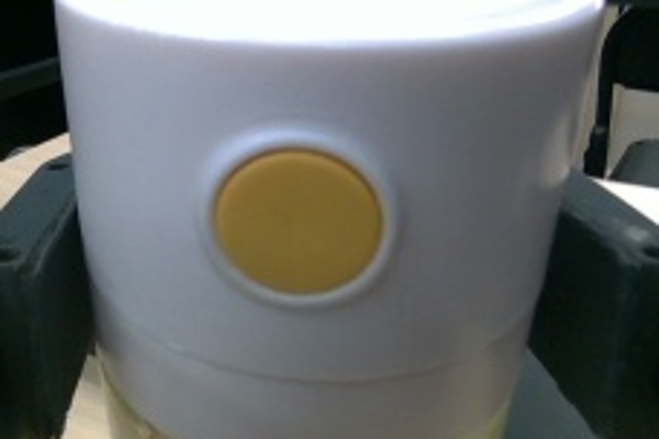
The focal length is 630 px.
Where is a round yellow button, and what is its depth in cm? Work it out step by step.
Pixel: (299, 220)
Endpoints: (212, 220), (382, 220)
Apparent size = 382 - 212 = 170 px
Real size: about 1.4 cm
Distance from the camera = focal length * real size / apparent size = 630 * 1.4 / 170 = 5.2 cm
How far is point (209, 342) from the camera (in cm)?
6.1
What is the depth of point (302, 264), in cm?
5.5
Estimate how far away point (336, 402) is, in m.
0.061
